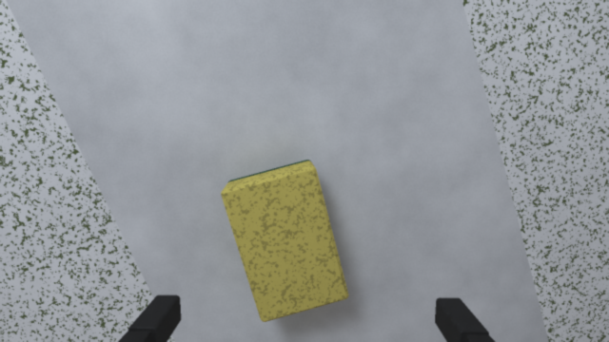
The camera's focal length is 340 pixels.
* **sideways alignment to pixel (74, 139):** left by 14.9cm
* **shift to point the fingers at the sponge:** left by 1.4cm, then up by 0.7cm
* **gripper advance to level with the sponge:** 6.5cm
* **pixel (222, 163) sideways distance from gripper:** left by 5.7cm
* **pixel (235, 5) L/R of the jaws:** left
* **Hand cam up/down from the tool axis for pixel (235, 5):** up
